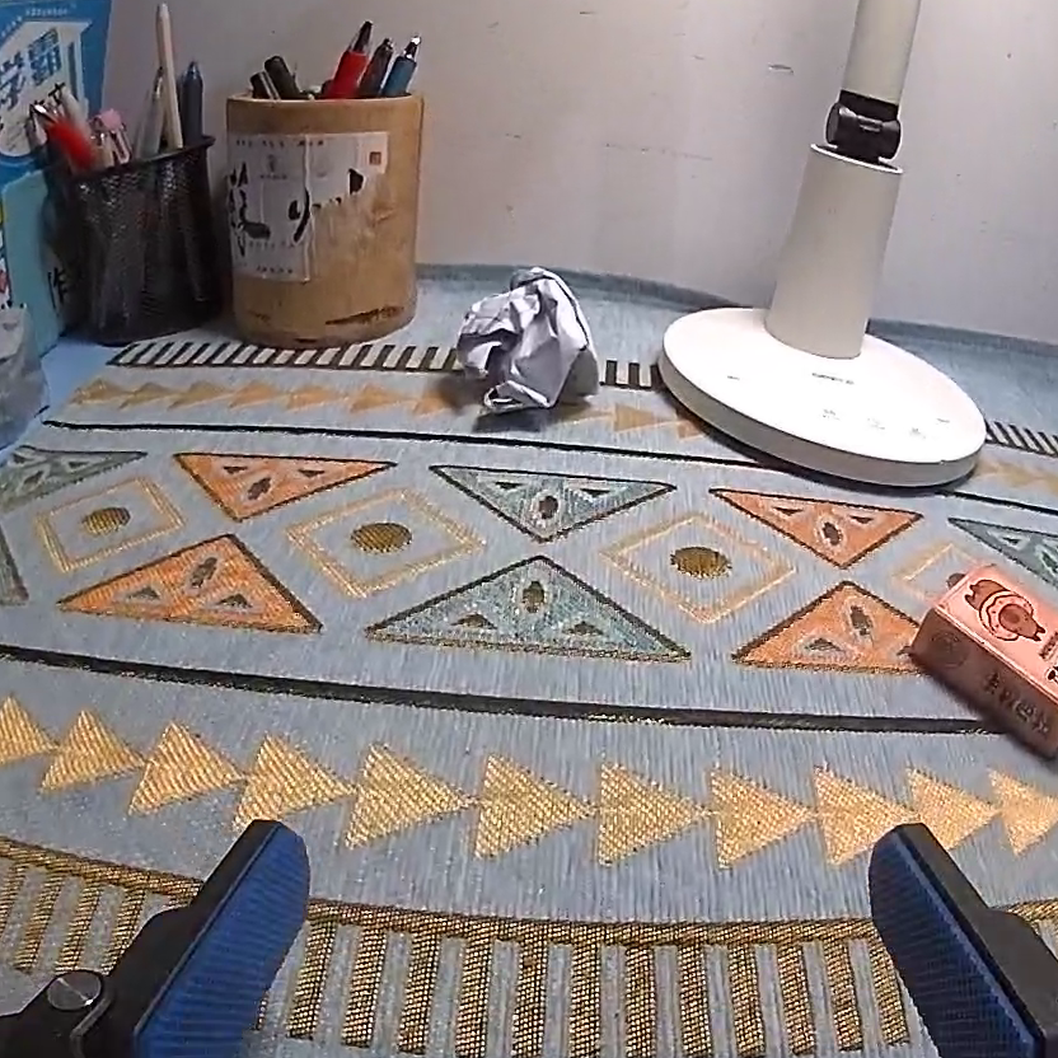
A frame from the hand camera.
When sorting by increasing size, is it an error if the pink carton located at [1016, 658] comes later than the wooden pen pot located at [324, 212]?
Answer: yes
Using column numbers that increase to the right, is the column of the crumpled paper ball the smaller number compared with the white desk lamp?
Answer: yes
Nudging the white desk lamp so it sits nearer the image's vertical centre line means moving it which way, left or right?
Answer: left
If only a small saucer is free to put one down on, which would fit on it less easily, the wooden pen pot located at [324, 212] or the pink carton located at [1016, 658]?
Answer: the wooden pen pot
